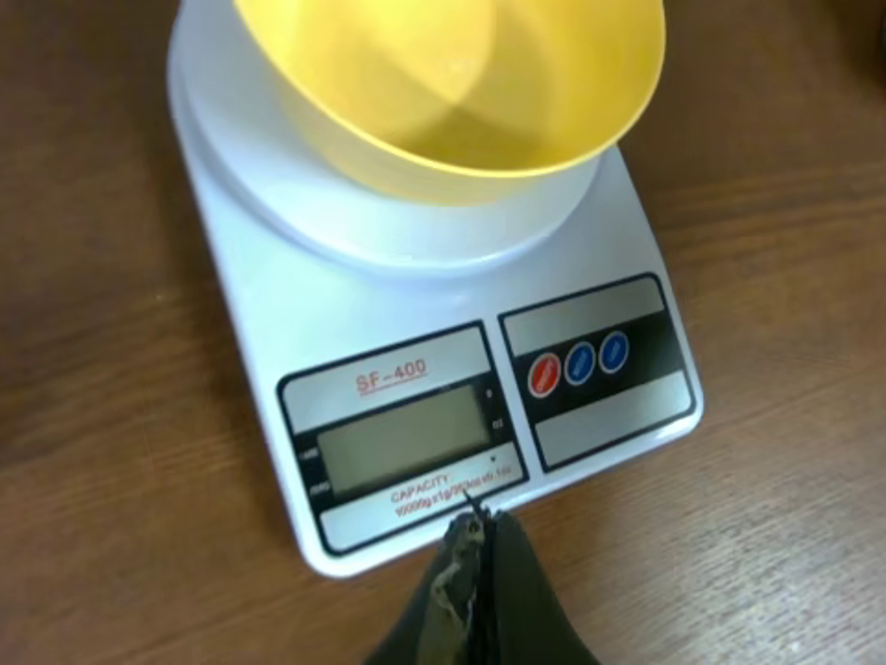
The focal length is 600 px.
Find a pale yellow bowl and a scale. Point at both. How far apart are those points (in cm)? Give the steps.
Pale yellow bowl: pixel (456, 95), depth ≈ 19.5 cm
Scale: pixel (466, 348), depth ≈ 19.7 cm
Gap in the image plane ≈ 8.2 cm
Depth gap = 19.7 − 19.5 = 0.2 cm
Distance = √(gap in the image plane² + depth gap²) = √(8.2² + 0.2²) = 8.2 cm
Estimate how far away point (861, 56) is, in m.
0.333
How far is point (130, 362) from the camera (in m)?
0.184
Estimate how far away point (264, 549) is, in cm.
18.4
